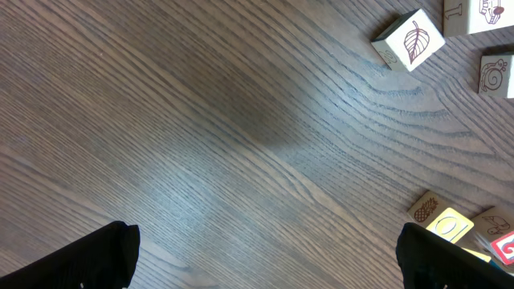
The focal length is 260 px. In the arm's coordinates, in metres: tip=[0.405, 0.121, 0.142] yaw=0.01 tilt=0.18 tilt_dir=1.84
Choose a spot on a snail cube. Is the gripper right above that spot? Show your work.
Snail cube: at (496, 71)
Where the gripper would land: (264, 138)
Error right in the picture ≈ 0.171 m
Error up in the picture ≈ 0.060 m
Picture right, in the arm's axes = (cos(yaw), sin(yaw)) = (cos(0.01), sin(0.01)) = (1.000, 0.010)
Picture up, in the arm's axes = (-sin(yaw), cos(yaw)) = (-0.010, 1.000)
Move = error right × picture right + error up × picture up = 0.171 × (1.000, 0.010) + 0.060 × (-0.010, 1.000) = (0.170, 0.062) m
Goal = tip + move = (0.405, 0.121) + (0.170, 0.062) = (0.575, 0.183) m
Distance to move = √(0.170² + 0.062²) = 0.181 m
Lined up (within 0.02 m)? 0.181 ≥ 0.02, so no
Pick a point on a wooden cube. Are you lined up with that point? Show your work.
Wooden cube: at (405, 44)
Where the gripper would land: (264, 138)
Error right in the picture ≈ 0.097 m
Error up in the picture ≈ 0.078 m
Picture right, in the arm's axes = (cos(yaw), sin(yaw)) = (cos(0.01), sin(0.01)) = (1.000, 0.010)
Picture up, in the arm's axes = (-sin(yaw), cos(yaw)) = (-0.010, 1.000)
Move = error right × picture right + error up × picture up = 0.097 × (1.000, 0.010) + 0.078 × (-0.010, 1.000) = (0.096, 0.079) m
Goal = tip + move = (0.405, 0.121) + (0.096, 0.079) = (0.501, 0.200) m
Distance to move = √(0.096² + 0.079²) = 0.124 m
Lined up (within 0.02 m)? 0.124 ≥ 0.02, so no
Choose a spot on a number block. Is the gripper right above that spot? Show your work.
Number block: at (430, 212)
Where the gripper would land: (264, 138)
Error right in the picture ≈ 0.145 m
Error up in the picture ≈ -0.057 m
Picture right, in the arm's axes = (cos(yaw), sin(yaw)) = (cos(0.01), sin(0.01)) = (1.000, 0.010)
Picture up, in the arm's axes = (-sin(yaw), cos(yaw)) = (-0.010, 1.000)
Move = error right × picture right + error up × picture up = 0.145 × (1.000, 0.010) + (-0.057) × (-0.010, 1.000) = (0.146, -0.056) m
Goal = tip + move = (0.405, 0.121) + (0.146, -0.056) = (0.551, 0.065) m
Distance to move = √(0.146² + (-0.056)²) = 0.156 m
Lined up (within 0.02 m)? 0.156 ≥ 0.02, so no
